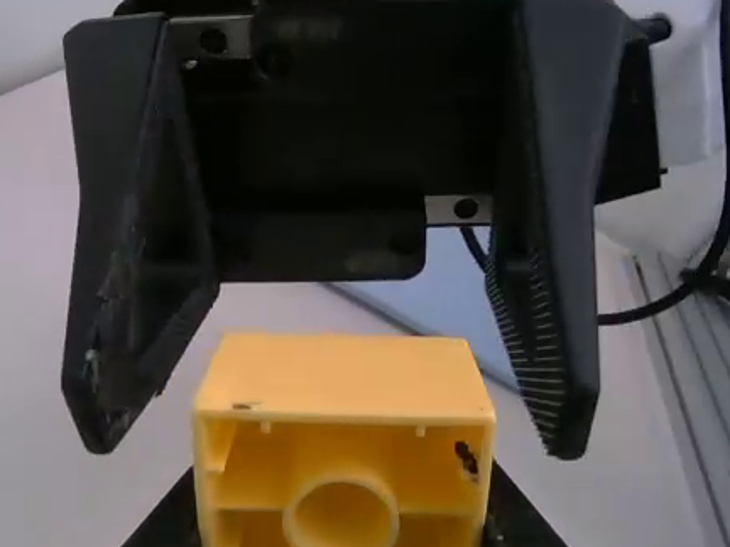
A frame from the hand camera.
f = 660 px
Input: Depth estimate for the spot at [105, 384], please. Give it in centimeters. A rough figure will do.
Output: 9 cm
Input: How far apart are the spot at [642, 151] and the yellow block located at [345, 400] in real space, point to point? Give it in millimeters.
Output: 190 mm
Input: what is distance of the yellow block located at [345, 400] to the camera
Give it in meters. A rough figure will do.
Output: 0.07 m
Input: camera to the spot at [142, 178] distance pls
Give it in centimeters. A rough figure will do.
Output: 10 cm
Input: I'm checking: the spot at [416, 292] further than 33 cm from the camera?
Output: yes
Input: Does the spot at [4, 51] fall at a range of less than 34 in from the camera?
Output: yes
